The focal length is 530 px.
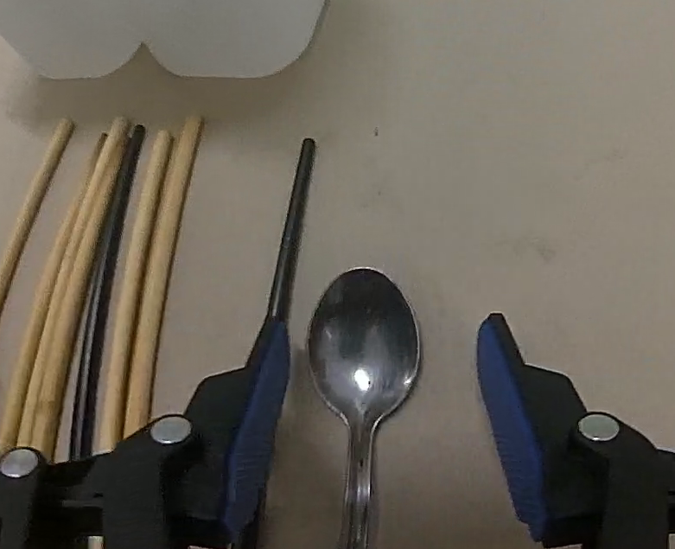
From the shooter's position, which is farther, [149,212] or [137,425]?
[149,212]

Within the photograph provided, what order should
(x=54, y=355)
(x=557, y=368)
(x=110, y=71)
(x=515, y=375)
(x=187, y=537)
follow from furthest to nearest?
(x=110, y=71) → (x=54, y=355) → (x=557, y=368) → (x=515, y=375) → (x=187, y=537)

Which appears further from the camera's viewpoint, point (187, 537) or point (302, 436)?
point (302, 436)

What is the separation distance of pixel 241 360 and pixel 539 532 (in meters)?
0.096

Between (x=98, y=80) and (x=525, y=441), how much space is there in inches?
8.23

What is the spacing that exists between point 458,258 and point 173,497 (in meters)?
0.097

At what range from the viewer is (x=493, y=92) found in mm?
156

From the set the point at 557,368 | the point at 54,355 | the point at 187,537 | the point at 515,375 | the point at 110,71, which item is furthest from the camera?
the point at 110,71

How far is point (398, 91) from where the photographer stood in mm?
164

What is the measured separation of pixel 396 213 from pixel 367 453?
2.63 inches

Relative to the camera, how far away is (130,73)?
197mm

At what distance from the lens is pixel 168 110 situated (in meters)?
0.185

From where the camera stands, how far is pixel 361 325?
5.31 inches

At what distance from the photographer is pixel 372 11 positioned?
0.179m

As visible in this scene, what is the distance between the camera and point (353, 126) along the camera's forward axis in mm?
163

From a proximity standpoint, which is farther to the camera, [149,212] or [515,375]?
[149,212]

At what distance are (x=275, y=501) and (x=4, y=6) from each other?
0.629ft

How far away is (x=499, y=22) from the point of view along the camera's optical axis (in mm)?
164

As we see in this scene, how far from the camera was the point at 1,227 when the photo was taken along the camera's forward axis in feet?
0.615

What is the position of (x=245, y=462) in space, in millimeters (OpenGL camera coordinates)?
(-16, -33, -87)

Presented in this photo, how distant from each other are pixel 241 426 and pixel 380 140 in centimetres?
10.2

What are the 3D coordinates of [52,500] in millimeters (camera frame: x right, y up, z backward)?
(-46, -38, -72)

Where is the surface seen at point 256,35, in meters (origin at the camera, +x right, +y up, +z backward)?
(-0.028, 0.077, -0.159)
